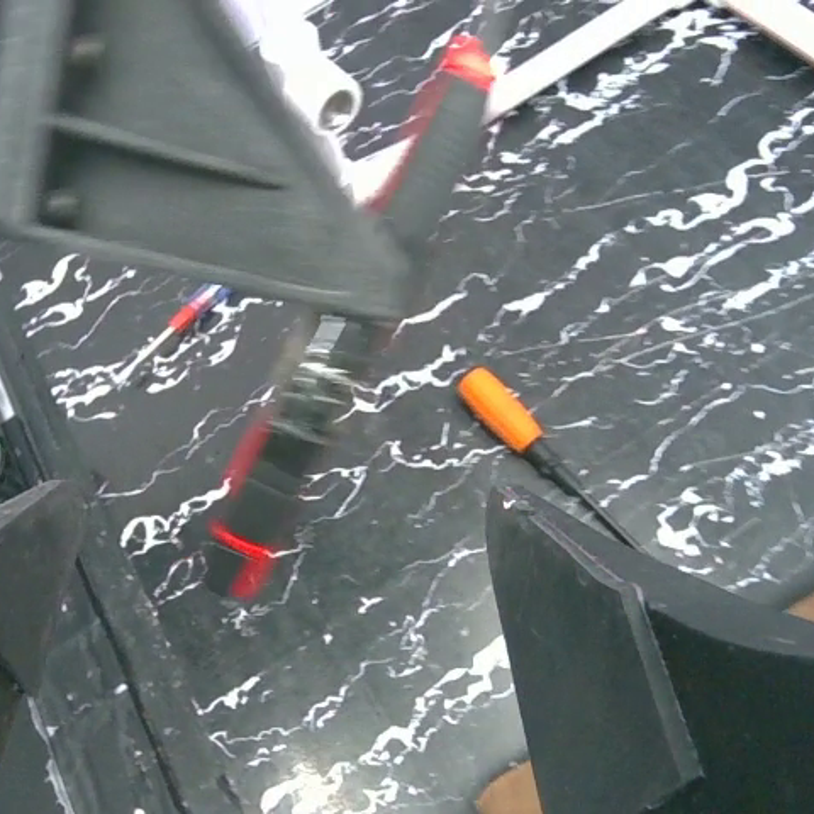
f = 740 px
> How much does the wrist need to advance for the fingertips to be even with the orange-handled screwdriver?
~9.6 in
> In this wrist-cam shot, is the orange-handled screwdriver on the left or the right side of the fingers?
right
